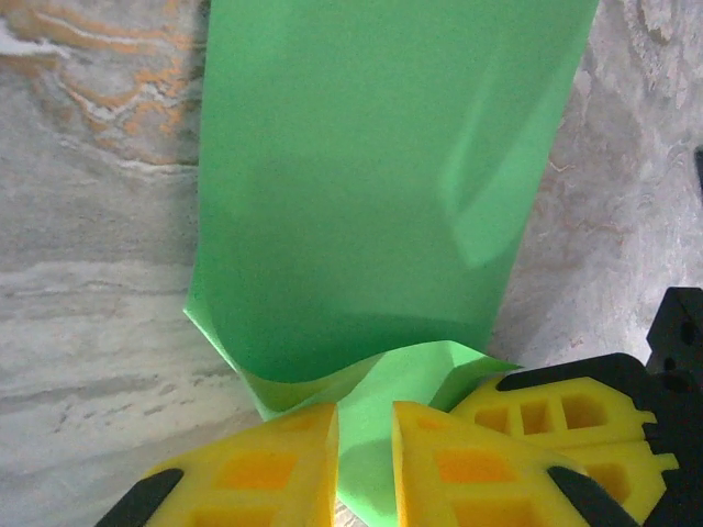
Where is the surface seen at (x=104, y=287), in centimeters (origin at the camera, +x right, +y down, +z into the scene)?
(-3.8, 0.3, 6.4)

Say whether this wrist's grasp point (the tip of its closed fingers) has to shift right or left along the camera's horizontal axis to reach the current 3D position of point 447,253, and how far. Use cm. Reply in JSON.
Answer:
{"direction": "right", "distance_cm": 2.2}

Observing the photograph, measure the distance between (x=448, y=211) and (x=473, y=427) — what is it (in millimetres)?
52

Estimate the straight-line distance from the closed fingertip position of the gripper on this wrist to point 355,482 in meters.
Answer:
0.027

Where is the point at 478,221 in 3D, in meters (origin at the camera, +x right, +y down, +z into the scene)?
(0.032, -0.011, 0.115)

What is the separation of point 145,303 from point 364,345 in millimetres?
50

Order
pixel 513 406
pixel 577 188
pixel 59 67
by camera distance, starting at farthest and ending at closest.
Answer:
pixel 577 188 → pixel 513 406 → pixel 59 67

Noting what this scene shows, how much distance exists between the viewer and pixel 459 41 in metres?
0.094

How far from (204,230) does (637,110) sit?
172 millimetres

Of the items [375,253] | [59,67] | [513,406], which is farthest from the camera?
[513,406]

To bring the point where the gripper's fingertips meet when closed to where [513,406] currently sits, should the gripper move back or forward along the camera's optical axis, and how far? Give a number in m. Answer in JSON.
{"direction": "forward", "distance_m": 0.027}

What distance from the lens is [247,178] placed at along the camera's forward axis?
7.3cm

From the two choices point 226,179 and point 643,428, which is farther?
point 643,428

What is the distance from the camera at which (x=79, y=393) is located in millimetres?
66

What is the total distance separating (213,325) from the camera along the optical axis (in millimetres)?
76

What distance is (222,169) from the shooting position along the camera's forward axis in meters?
0.070

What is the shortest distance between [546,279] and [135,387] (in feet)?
0.441

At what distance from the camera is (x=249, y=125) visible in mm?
71

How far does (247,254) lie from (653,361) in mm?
134

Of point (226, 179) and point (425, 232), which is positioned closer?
point (226, 179)

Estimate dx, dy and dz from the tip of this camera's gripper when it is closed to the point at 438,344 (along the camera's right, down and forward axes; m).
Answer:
(0.020, -0.015, 0.017)

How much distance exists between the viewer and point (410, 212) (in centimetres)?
9.9

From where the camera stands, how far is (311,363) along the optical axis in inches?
3.66

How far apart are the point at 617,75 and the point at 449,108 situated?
0.090 m

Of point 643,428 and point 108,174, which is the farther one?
point 643,428

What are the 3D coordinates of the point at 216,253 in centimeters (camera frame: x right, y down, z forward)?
(-2.4, -0.2, 7.3)

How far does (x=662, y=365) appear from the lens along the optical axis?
0.429 feet
